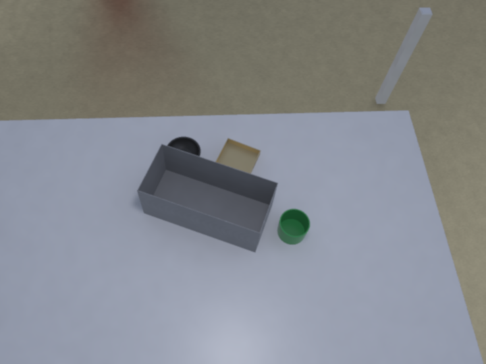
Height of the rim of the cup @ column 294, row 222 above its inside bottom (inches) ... 2 in
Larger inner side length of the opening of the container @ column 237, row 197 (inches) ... 11 in
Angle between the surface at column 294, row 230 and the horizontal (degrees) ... 0°
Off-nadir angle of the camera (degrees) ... 28°
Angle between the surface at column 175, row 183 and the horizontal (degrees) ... 0°
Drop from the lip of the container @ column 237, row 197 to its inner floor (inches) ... 5 in
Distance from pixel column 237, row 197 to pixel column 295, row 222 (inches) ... 6 in
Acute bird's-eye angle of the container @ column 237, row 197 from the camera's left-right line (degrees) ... 19°
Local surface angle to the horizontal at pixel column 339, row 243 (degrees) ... 0°
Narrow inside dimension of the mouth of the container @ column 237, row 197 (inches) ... 5 in
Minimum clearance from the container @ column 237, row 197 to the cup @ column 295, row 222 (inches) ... 1 in
